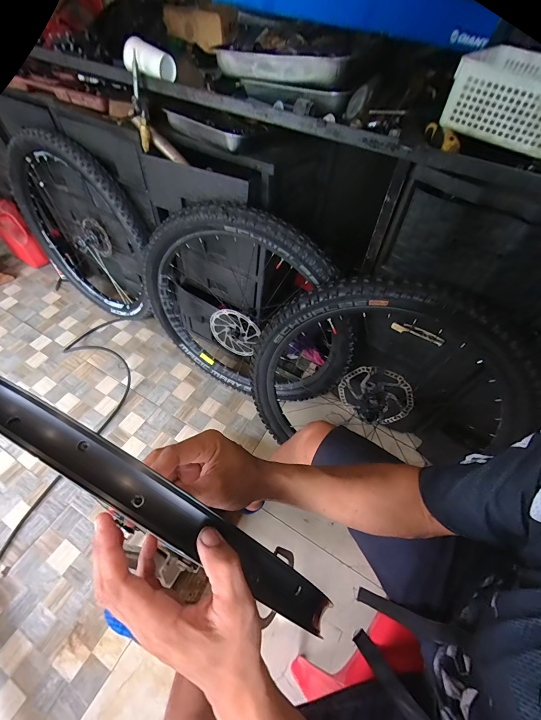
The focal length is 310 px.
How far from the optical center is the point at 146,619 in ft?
0.702

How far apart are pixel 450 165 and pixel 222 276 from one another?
0.690 metres

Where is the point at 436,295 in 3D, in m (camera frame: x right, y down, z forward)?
(0.316, -0.123, 0.586)

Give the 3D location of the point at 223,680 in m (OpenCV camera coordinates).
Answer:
(-0.033, 0.227, 0.219)

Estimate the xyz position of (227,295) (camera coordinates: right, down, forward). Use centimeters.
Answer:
(-15.2, -22.8, 109.6)

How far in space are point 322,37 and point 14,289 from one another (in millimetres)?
1624

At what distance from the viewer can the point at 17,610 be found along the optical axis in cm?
81.5

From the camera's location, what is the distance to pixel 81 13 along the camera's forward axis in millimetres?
769

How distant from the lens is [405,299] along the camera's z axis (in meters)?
0.614

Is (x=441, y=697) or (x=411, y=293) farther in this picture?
(x=411, y=293)

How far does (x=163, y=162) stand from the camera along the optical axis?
753 millimetres

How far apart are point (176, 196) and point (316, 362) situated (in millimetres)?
787

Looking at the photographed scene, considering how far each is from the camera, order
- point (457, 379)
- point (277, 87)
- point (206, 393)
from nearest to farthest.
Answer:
point (277, 87) → point (457, 379) → point (206, 393)

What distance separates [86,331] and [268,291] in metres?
0.890

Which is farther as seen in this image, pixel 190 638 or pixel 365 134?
pixel 365 134

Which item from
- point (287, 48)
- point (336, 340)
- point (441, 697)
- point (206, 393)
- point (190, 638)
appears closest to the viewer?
point (190, 638)

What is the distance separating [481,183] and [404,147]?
14.2 centimetres

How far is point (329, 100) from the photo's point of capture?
577mm

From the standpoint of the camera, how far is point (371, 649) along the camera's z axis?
18.62 inches

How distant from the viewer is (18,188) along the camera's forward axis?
1152mm

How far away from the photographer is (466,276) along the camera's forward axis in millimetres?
625

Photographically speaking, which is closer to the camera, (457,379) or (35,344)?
(457,379)

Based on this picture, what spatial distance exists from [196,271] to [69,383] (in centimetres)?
68.7
